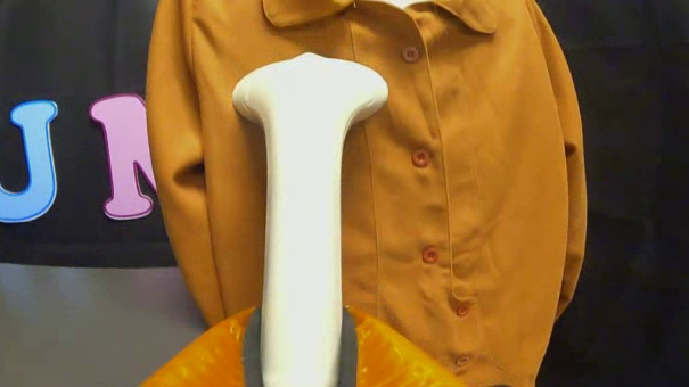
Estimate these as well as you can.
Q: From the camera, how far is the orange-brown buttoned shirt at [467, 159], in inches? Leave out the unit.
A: 12.7
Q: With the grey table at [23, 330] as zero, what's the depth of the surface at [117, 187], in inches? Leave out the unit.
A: 18.2
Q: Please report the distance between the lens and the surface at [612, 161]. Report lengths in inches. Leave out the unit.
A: 25.0
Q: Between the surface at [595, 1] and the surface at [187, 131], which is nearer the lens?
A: surface at [187, 131]
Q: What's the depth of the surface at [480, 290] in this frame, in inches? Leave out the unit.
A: 13.7
